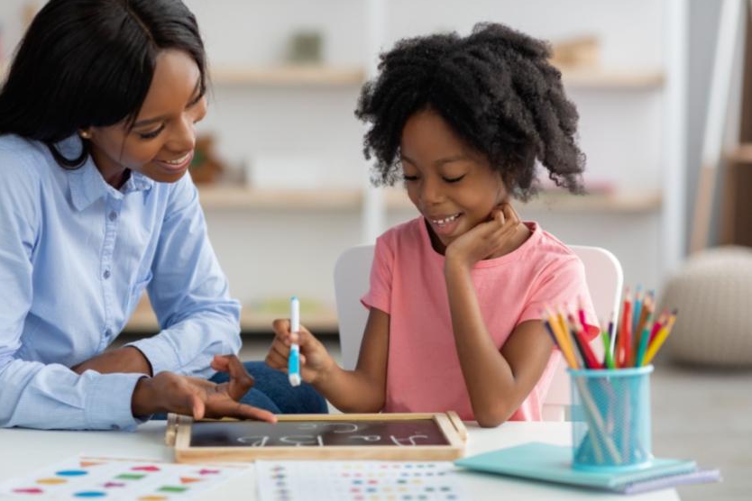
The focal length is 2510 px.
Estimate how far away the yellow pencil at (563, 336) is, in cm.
317.3
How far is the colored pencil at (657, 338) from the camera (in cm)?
316.2
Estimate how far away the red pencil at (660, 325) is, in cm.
317.5
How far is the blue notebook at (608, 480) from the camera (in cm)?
315.6
